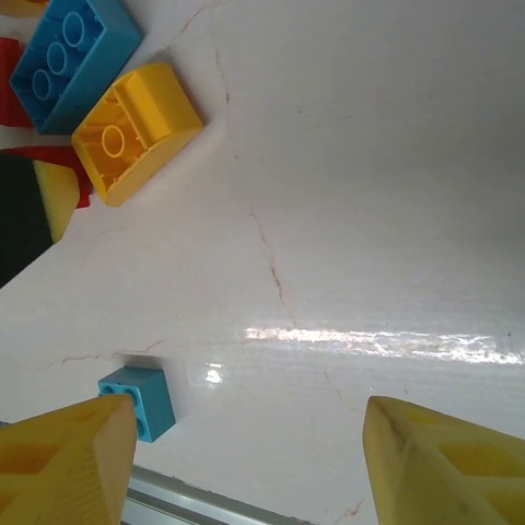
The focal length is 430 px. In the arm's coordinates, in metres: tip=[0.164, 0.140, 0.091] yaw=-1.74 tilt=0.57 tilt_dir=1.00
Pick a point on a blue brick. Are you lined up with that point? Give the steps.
Blue brick: at (84, 41)
Going straight down, the gripper lands at: (360, 306)
Error right in the image ~ -0.113 m
Error up in the image ~ 0.100 m
Image right, in the arm's axes = (cos(yaw), sin(yaw)) = (cos(-1.74), sin(-1.74)) = (-0.168, -0.986)
Image up, in the arm's axes = (-sin(yaw), cos(yaw)) = (0.986, -0.168)
Move = error right * image right + error up * image up = -0.113 * (-0.168, -0.986) + 0.100 * (0.986, -0.168) = (0.118, 0.095) m
Goal = tip + move = (0.164, 0.140) + (0.118, 0.095) = (0.282, 0.235) m
Length of the move = sqrt(0.118**2 + 0.095**2) = 0.151 m
Lined up (within 0.02 m)? 0.151 >= 0.02, so no
